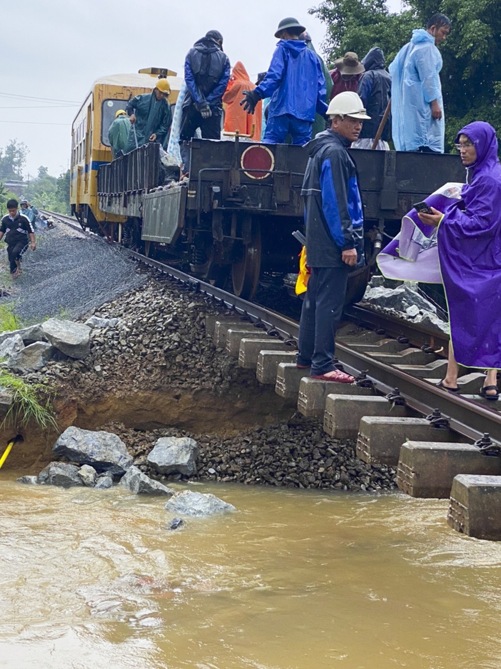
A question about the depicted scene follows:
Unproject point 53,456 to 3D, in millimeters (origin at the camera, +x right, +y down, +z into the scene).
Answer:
(-1592, 985, 6707)

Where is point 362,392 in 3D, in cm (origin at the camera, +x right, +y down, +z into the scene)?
(69, 36, 511)

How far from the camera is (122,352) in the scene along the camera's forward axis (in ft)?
24.8

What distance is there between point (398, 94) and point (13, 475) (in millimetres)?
4964

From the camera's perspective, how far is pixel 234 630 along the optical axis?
3.45 metres

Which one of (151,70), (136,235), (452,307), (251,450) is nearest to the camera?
(452,307)

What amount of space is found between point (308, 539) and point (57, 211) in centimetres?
5659

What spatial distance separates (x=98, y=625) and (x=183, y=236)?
17.7 feet

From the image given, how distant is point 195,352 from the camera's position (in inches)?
298

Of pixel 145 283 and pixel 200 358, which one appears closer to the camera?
pixel 200 358

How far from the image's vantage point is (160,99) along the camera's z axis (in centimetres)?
1126

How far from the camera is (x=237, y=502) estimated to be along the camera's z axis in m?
5.88

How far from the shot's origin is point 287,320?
22.6ft

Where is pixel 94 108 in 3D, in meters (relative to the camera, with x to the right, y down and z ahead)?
(-2.78, -4.02, 14.81)

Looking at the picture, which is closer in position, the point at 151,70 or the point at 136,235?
the point at 136,235

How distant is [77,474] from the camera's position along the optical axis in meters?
6.19

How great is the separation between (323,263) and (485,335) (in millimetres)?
1049

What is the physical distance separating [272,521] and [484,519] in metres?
2.28

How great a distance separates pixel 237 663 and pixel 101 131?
42.9 feet

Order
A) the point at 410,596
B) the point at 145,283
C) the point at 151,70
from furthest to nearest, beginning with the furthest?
the point at 151,70 → the point at 145,283 → the point at 410,596

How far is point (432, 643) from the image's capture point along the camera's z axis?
11.2ft

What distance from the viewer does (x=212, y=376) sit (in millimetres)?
7348

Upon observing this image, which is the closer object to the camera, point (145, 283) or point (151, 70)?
point (145, 283)
